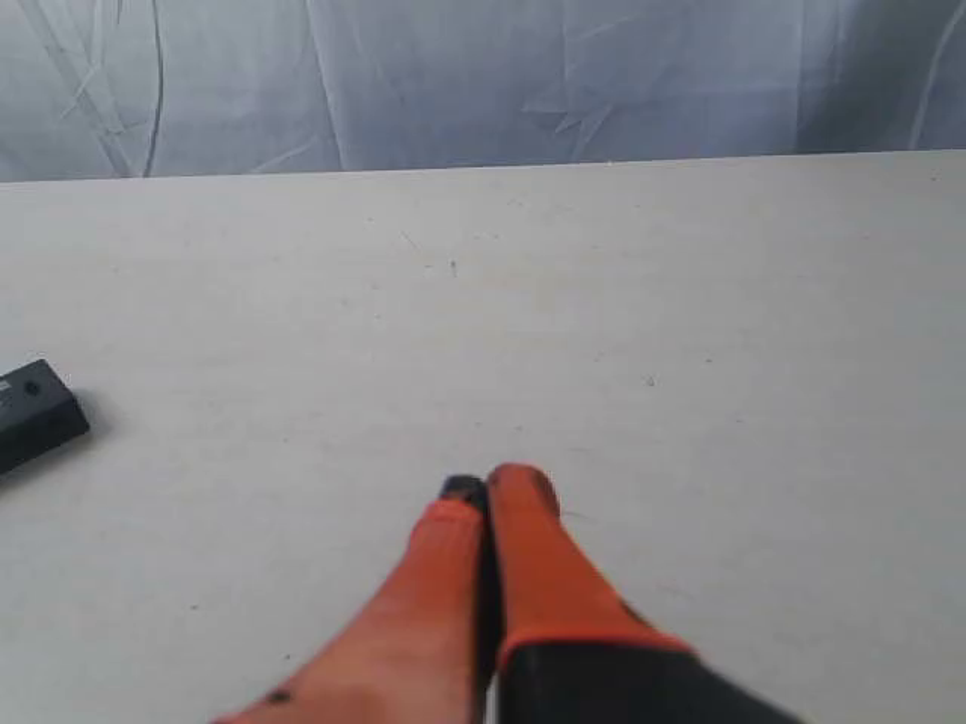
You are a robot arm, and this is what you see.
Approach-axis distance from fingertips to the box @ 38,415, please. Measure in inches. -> About 10.0 in
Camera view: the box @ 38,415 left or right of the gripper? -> Left
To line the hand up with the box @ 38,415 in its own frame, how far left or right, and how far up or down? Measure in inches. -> Left 9.1 in, down 4.1 in
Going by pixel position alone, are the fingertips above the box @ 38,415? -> No
